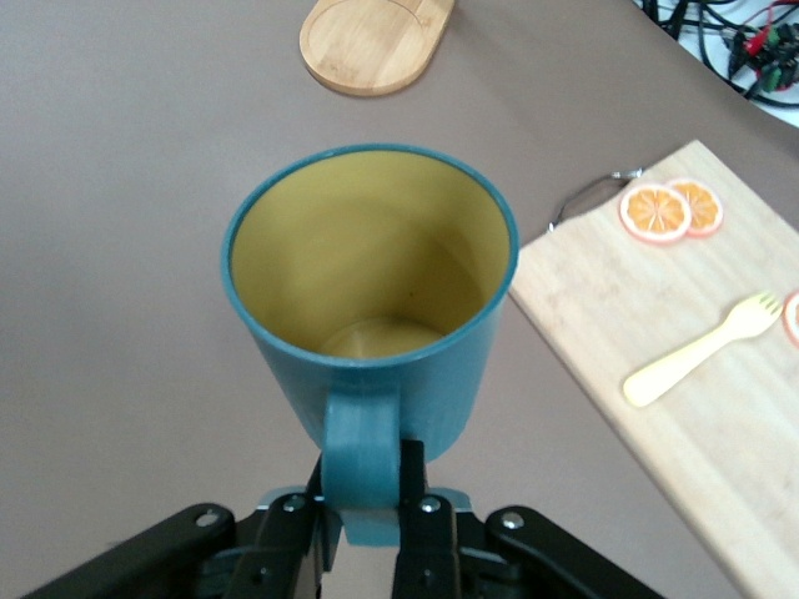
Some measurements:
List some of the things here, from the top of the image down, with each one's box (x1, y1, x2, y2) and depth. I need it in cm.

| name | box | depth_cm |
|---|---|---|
| wooden cutting board | [300, 0, 456, 96] | 49.3 |
| wooden cutting board | [512, 141, 799, 599] | 35.5 |
| orange slice | [667, 178, 724, 237] | 42.1 |
| orange slice | [619, 183, 692, 243] | 41.4 |
| yellow fork | [623, 292, 783, 407] | 38.7 |

